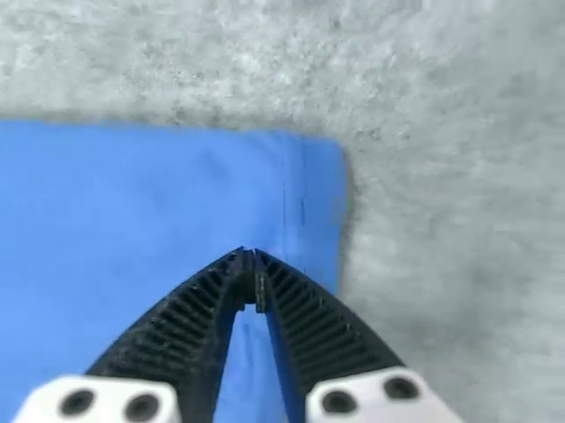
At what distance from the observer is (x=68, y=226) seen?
0.503 ft

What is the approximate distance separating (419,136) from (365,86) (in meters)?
0.030

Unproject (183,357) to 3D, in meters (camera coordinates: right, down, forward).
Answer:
(-0.021, 0.033, 0.088)

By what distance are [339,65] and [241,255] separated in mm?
79

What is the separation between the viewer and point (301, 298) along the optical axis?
0.108m

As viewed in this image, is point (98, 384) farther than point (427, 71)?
No

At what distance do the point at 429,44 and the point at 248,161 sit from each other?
0.081 meters

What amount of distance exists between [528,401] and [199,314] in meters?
0.186

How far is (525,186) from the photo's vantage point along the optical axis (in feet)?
0.550

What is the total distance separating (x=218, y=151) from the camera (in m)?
0.143

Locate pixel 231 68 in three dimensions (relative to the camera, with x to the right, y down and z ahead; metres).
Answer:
(-0.017, -0.051, 0.148)

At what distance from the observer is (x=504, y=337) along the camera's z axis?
0.186 metres

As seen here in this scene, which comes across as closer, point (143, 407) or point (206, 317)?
point (143, 407)

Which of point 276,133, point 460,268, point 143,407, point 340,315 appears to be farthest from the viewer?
point 460,268

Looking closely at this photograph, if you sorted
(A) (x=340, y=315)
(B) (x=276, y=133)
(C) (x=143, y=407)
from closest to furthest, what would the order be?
(C) (x=143, y=407) < (A) (x=340, y=315) < (B) (x=276, y=133)

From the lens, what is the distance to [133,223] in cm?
15.2

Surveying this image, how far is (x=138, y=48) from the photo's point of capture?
14.6 centimetres

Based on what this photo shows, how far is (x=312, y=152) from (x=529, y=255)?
110mm

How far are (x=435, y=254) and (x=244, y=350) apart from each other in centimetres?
9.1

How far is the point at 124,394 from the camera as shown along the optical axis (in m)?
0.073

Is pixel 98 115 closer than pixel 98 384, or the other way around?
pixel 98 384

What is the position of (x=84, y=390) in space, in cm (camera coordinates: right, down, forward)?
(-3.6, 3.4, 7.4)

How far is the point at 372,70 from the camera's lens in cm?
15.1
